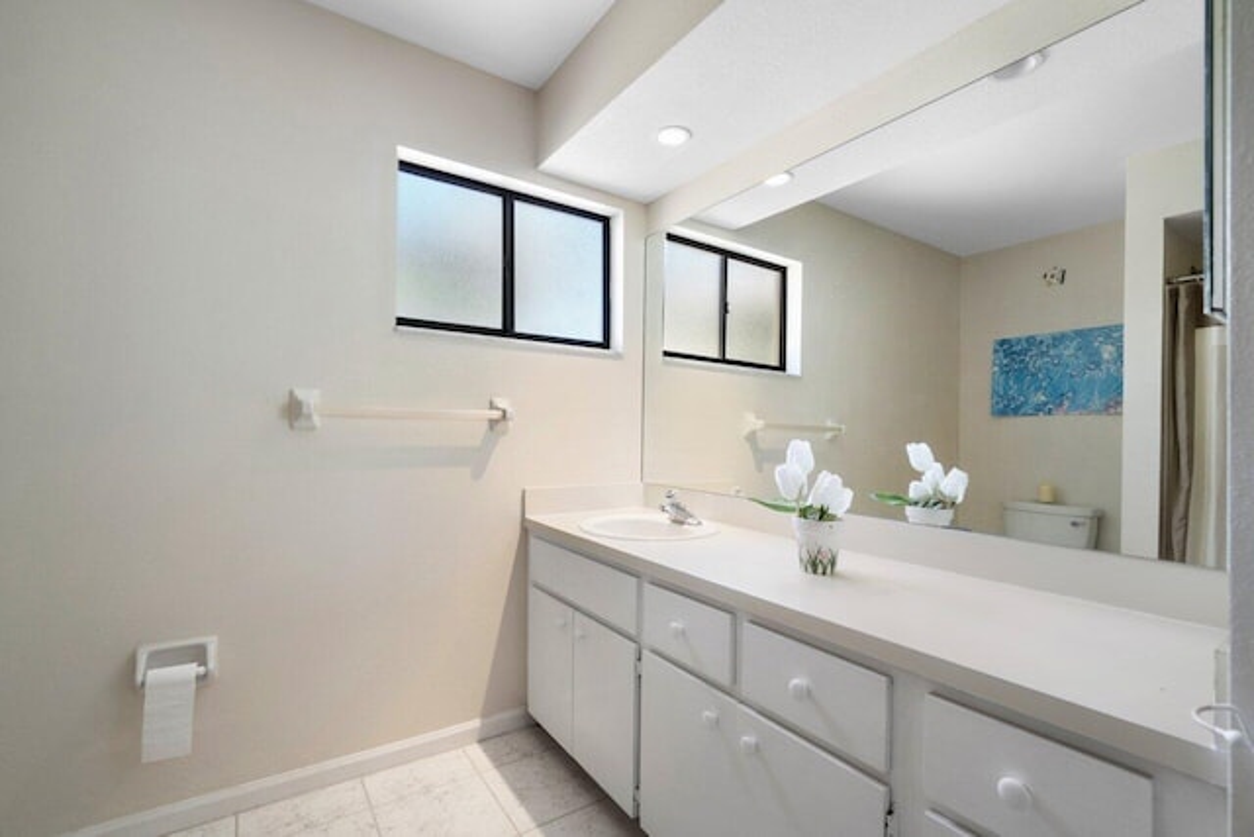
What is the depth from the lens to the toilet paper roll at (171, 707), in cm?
141.8
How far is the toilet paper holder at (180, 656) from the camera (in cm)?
153.7
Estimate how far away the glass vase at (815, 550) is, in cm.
131.4
